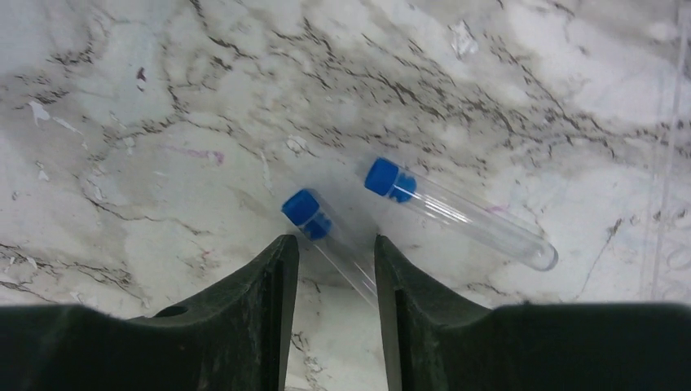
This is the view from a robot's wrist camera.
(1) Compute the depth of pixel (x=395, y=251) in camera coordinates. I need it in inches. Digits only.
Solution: 4.8
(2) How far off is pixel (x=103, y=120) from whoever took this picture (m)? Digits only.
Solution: 0.136
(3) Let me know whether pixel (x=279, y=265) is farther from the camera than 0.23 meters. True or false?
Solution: false
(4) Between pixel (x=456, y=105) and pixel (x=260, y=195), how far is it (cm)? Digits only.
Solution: 8.4
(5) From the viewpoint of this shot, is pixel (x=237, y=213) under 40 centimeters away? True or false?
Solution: true
